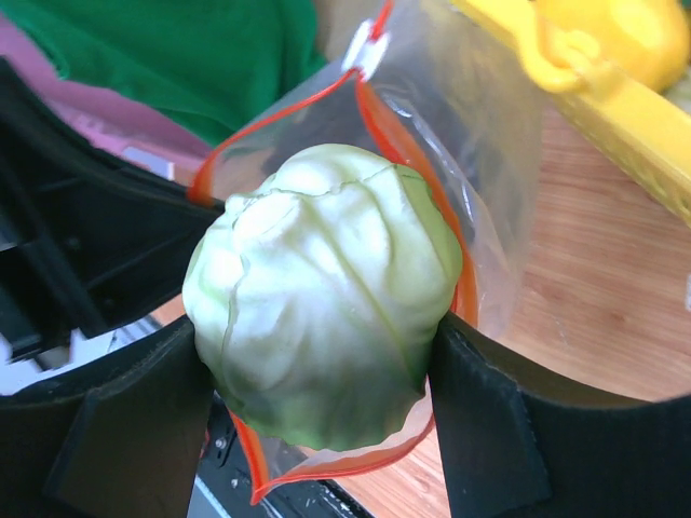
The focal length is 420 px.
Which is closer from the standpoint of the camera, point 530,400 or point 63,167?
point 530,400

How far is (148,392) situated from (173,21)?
42.9cm

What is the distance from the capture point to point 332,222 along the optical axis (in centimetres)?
10.6

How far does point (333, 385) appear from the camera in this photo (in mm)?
108

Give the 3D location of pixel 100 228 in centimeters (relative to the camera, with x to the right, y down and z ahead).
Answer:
(-9.4, -1.1, 16.3)

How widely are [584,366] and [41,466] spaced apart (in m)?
0.358

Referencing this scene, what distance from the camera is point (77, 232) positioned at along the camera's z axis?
0.159 metres

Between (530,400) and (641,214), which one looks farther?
(641,214)

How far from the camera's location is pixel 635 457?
47 millimetres

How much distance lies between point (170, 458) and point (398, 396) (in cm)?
6.0

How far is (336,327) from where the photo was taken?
4.05 inches

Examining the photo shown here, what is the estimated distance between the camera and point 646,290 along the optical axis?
1.018 feet

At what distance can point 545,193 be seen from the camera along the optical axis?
37.0 centimetres

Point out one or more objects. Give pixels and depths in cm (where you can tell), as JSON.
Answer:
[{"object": "pale green food", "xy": [324, 291], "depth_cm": 10.2}, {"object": "zip-top bag", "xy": [491, 183]}]

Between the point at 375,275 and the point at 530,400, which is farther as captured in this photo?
the point at 375,275

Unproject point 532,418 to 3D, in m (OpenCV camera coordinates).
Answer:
(0.030, 0.025, 0.065)

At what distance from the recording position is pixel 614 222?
0.332 m

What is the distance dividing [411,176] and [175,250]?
0.376 ft
